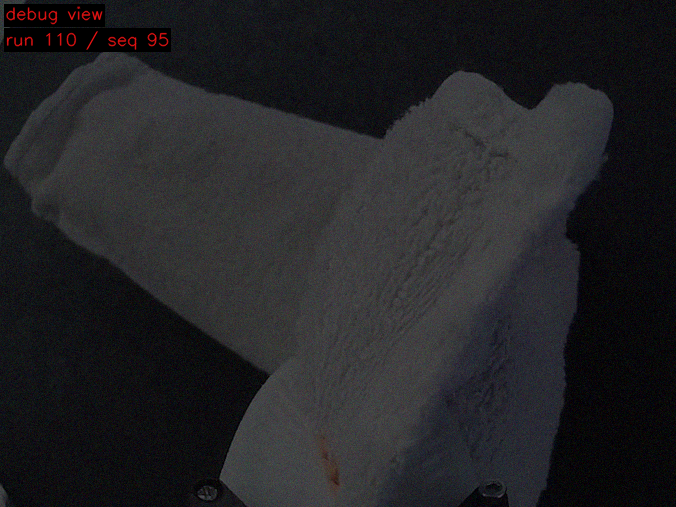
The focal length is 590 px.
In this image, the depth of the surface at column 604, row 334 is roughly 7.3 in.
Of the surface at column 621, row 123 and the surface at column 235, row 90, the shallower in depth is the surface at column 621, row 123.
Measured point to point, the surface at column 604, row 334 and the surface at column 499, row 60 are 4.8 in apart.
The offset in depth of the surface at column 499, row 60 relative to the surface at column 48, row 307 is -3.4 in.
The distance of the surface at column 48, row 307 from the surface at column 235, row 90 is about 6.9 in.
